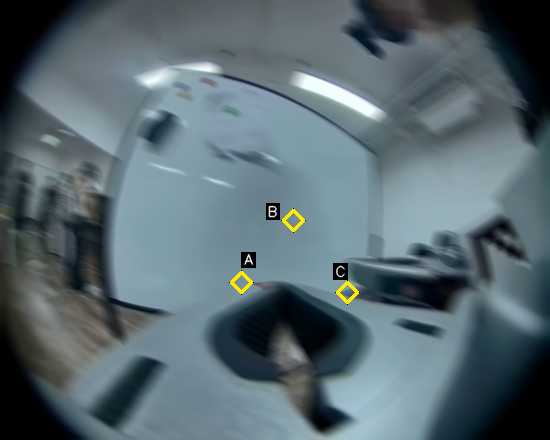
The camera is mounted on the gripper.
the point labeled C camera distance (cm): 57.2
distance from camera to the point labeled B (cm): 45.0
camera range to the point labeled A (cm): 36.7
